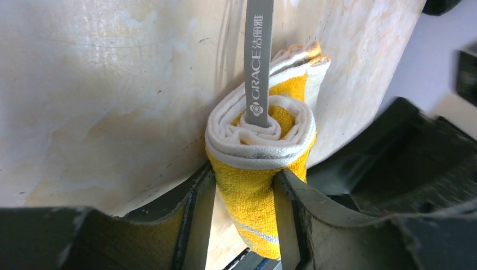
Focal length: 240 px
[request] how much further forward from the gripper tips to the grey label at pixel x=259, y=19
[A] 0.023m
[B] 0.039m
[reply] A
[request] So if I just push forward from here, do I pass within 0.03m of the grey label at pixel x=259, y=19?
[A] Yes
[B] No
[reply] B
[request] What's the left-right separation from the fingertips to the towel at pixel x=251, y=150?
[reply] right by 0.004m
